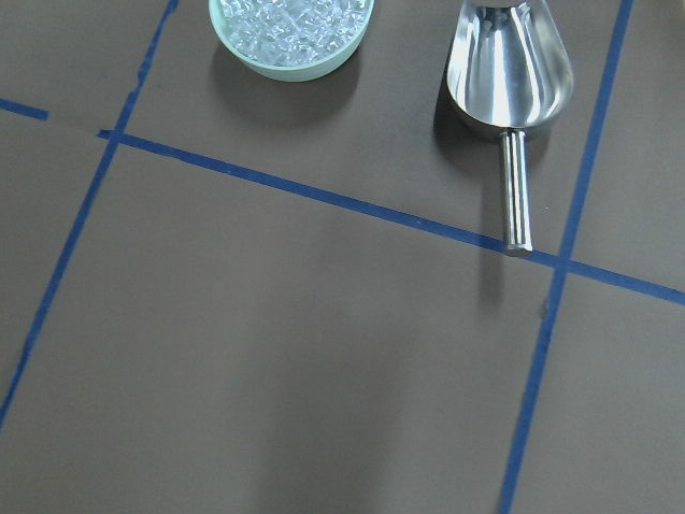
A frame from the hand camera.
the surface at (315, 62) z distance from camera = 39.1 cm
the surface at (394, 255) distance from viewpoint = 41.2 cm
range to the surface at (334, 383) = 39.6 cm
dist the surface at (472, 27) to the surface at (75, 284) = 40.1 cm
estimated depth of the surface at (407, 248) = 41.2 cm
depth at the surface at (75, 284) = 43.0 cm
the surface at (106, 191) depth = 44.4 cm
distance the surface at (334, 383) to the surface at (407, 248) = 12.4 cm
